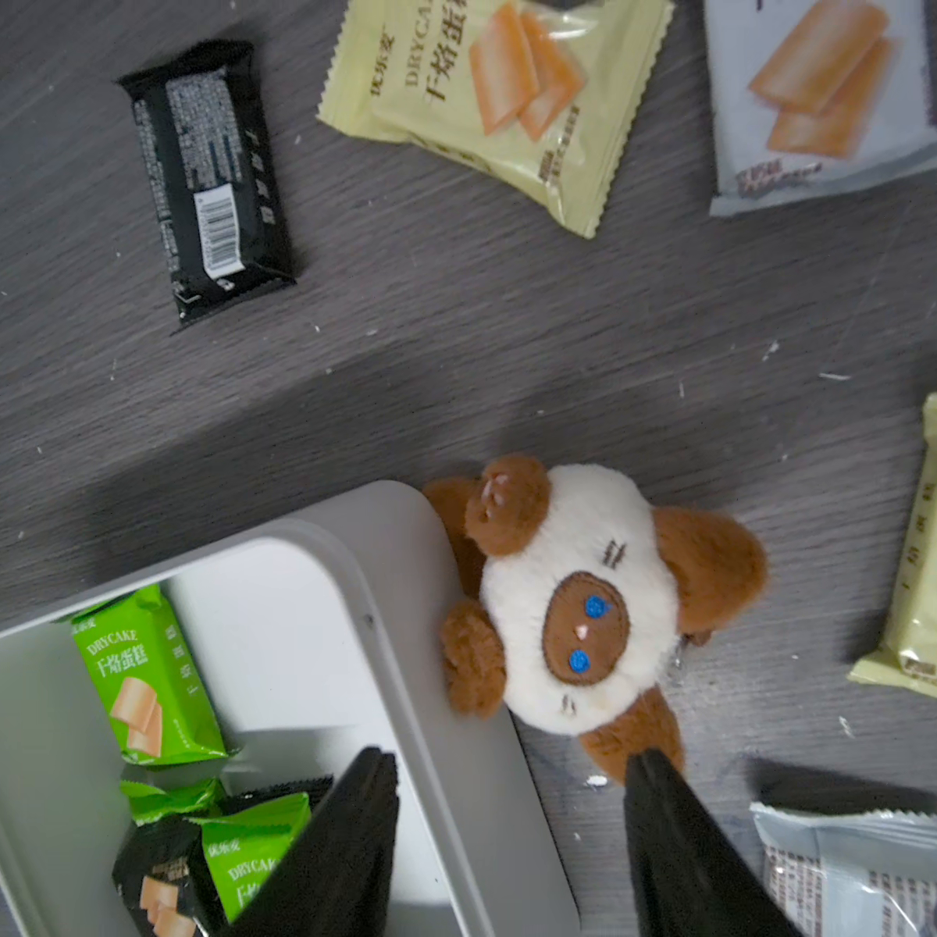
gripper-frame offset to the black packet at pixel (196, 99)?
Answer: 10.9 cm to the left / 11.2 cm up / 14.0 cm forward
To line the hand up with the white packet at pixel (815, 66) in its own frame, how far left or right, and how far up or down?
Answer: 6.6 cm to the right / 11.2 cm up
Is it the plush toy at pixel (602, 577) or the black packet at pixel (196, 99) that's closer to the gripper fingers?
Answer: plush toy
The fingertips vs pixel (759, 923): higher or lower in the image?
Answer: higher
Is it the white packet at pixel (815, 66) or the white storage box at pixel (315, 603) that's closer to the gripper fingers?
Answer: white storage box
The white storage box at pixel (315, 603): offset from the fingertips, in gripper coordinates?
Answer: 8.3 cm to the left / 4.5 cm down / 9.7 cm forward
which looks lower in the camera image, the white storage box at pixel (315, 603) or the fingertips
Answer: the fingertips
